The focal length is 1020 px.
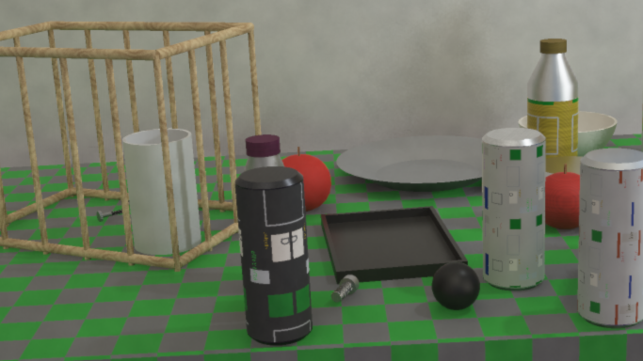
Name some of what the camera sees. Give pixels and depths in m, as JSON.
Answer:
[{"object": "mug", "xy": [153, 192], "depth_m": 0.998}, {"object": "can", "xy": [274, 254], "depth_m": 0.775}, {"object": "ball", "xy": [456, 286], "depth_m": 0.827}]

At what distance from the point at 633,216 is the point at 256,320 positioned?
0.298m

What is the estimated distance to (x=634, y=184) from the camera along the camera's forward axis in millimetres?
762

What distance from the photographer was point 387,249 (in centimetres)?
98.8

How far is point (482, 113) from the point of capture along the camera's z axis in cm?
147.9

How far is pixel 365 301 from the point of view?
0.876 meters

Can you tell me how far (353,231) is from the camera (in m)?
1.044

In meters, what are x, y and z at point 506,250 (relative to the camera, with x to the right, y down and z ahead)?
(0.158, 0.060, 0.868)

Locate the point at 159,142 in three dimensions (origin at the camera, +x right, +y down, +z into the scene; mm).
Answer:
(-167, -39, 1051)

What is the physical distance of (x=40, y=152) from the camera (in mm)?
1493

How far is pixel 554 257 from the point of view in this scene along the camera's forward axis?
3.128 ft

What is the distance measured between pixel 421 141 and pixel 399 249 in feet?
1.185

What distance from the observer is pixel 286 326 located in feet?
2.601

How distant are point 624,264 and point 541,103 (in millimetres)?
412
